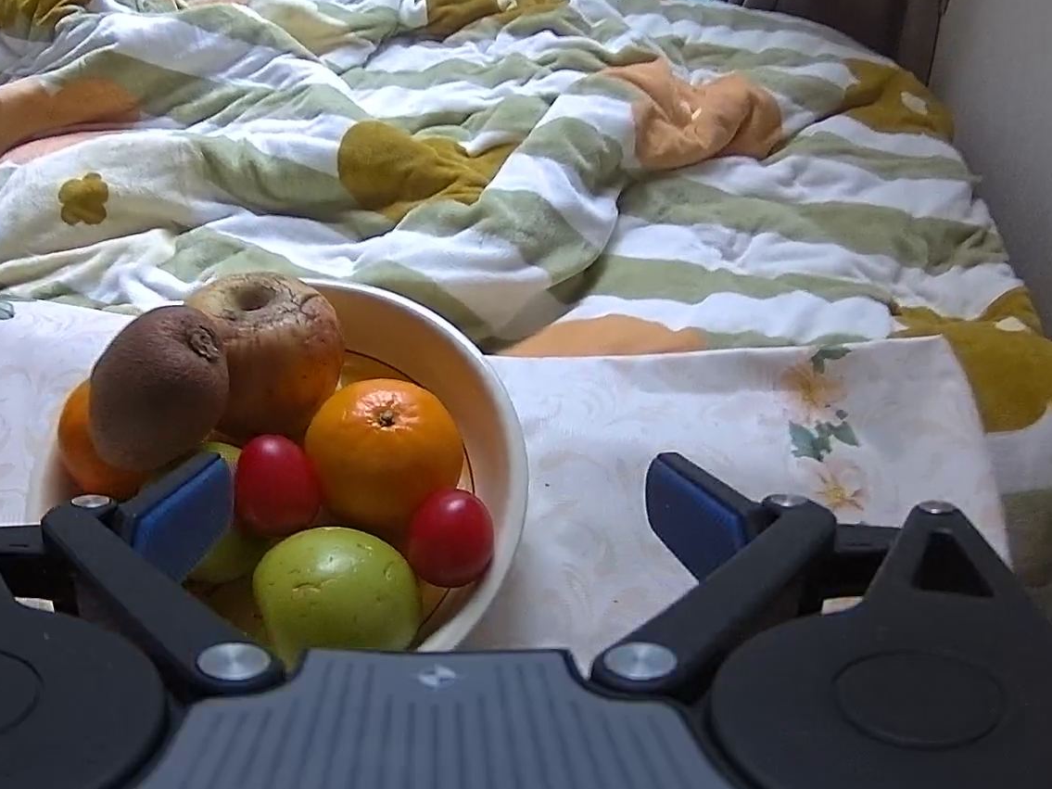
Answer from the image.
(1) Let's figure out how wide the round red fruit near (448, 549) is. Use centimetres. Format: JSON
Solution: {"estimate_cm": 2.8}
(2) Measure the striped quilt near (602, 164) to the bowl near (390, 336), straight line. Use centimetres. Format: JSON
Solution: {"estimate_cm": 43.2}
(3) Estimate depth: the wrinkled brownish apple near (277, 327). Use centimetres. Format: JSON
Solution: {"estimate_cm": 25.0}
